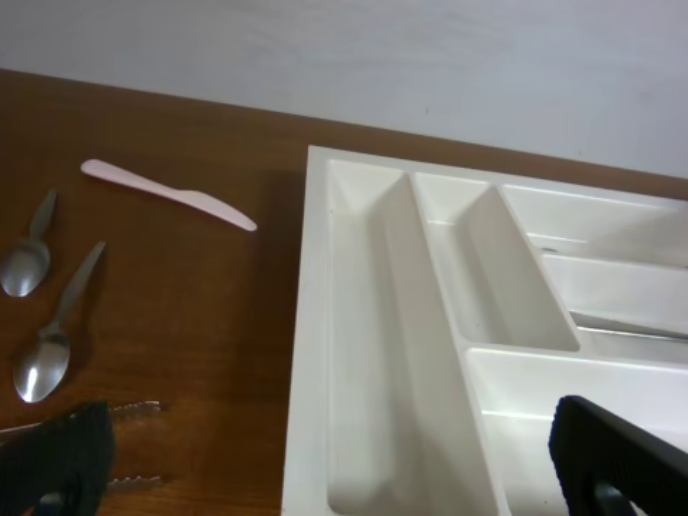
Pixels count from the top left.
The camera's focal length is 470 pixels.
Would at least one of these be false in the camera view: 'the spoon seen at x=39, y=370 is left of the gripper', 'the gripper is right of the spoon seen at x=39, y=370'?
no
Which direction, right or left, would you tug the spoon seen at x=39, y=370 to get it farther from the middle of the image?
left
